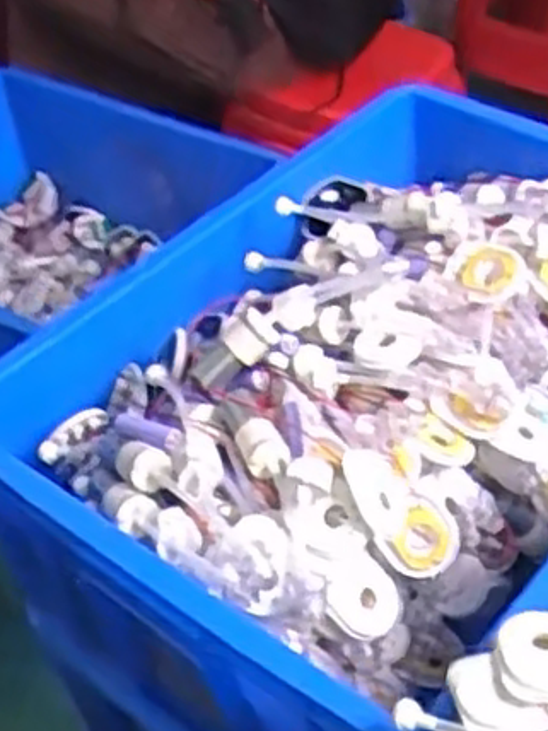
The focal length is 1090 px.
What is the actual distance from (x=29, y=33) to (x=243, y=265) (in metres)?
1.215

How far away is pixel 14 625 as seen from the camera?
160.4 centimetres

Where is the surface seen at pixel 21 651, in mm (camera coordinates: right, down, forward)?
(-357, 406, 1592)

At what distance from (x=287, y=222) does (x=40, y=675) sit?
95.3cm

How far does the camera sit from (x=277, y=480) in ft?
2.326

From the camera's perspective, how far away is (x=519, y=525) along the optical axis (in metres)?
0.809

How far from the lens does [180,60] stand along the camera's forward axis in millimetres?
1657

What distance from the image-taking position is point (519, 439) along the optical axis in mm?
789

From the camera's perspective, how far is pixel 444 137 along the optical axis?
0.996 m

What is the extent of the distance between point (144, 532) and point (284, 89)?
108.1 centimetres

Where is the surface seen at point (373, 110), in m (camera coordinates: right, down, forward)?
(0.091, -0.235, 1.000)

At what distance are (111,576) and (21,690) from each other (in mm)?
994

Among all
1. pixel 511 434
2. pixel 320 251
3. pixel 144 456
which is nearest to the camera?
pixel 144 456

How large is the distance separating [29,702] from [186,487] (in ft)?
3.358

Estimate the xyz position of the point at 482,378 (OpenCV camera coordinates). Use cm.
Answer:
(14.9, 0.9, 77.4)

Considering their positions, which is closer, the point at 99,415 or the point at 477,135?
the point at 99,415

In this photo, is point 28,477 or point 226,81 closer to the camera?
point 28,477

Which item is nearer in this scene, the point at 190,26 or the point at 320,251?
the point at 320,251

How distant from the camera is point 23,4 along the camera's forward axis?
6.173 feet

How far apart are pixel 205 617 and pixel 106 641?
9.15 inches

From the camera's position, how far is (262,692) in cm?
62.7

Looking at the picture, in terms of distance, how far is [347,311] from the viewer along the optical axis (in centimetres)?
78.2

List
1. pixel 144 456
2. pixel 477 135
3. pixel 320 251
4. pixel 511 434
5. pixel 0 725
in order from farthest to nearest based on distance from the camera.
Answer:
pixel 0 725
pixel 477 135
pixel 320 251
pixel 511 434
pixel 144 456
